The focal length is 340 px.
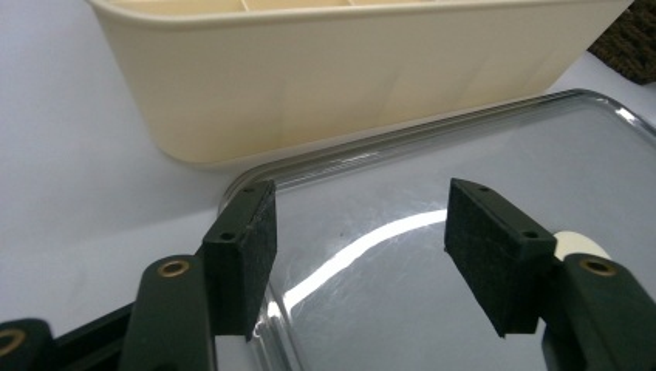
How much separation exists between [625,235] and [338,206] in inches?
6.35

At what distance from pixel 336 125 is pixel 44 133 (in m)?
0.140

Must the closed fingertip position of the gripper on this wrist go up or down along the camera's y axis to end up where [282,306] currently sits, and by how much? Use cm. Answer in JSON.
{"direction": "down", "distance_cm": 4.0}

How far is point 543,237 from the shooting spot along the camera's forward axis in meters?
0.067

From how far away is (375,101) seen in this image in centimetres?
17.0

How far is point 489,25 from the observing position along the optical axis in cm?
15.7

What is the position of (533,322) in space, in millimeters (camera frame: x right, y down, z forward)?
(45, 30, 73)

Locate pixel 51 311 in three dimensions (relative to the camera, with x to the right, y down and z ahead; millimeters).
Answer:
(-97, 44, 117)

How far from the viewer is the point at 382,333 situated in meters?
0.131

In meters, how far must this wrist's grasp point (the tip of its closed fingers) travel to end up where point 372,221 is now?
0.049

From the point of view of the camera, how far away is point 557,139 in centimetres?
22.3

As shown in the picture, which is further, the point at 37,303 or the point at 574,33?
the point at 574,33

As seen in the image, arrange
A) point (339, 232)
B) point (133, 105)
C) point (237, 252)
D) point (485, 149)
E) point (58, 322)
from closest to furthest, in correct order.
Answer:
point (237, 252) → point (58, 322) → point (339, 232) → point (133, 105) → point (485, 149)

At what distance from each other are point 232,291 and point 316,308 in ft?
0.227

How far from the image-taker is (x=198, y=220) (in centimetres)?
14.6

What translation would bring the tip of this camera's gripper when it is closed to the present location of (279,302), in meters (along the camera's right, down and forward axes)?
(-0.029, 0.038, 0.018)

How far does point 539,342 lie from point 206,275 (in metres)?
0.135

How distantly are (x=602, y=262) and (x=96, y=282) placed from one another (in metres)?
0.154

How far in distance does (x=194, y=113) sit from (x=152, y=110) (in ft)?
0.052

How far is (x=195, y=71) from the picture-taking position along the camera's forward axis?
11.7 centimetres

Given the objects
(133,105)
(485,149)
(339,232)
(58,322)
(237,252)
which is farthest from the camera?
(485,149)

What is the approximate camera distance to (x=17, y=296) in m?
0.118

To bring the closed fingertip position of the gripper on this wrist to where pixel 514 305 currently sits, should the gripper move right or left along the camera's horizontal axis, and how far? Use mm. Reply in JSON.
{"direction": "right", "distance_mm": 30}

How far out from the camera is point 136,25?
0.098 metres

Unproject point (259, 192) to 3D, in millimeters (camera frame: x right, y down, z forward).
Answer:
(-19, 2, 92)

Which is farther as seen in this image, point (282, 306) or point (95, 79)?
point (95, 79)

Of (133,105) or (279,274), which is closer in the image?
(279,274)
